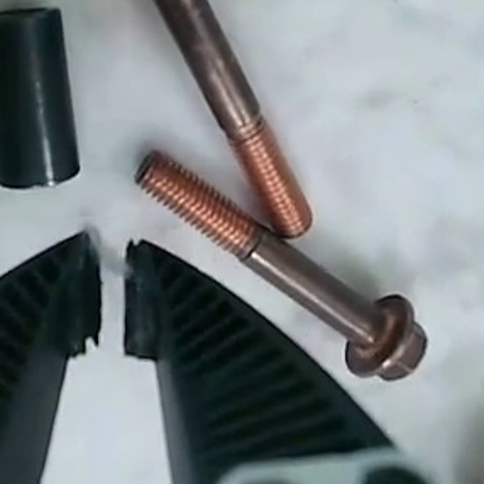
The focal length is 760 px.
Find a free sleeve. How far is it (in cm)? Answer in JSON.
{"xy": [24, 95], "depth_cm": 14.8}
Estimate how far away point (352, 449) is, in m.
0.082
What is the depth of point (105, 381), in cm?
18.1
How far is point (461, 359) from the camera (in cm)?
18.4
